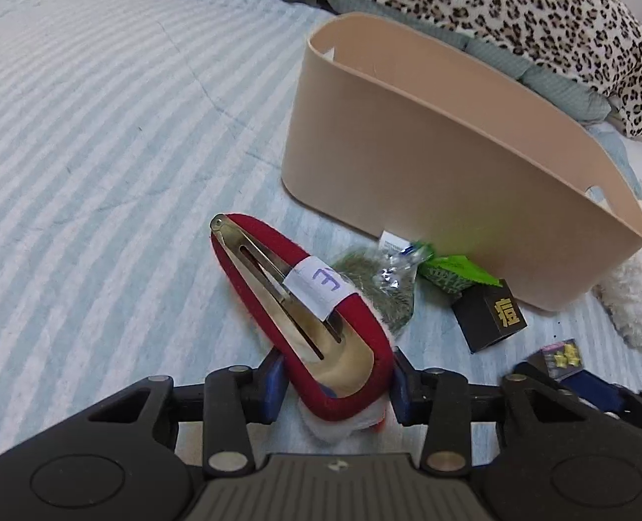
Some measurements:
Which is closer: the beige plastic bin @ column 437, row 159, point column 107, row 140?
The beige plastic bin @ column 437, row 159.
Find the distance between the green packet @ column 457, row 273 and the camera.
Estimated at 227 millimeters.
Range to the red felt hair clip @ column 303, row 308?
Estimated at 141 millimeters.
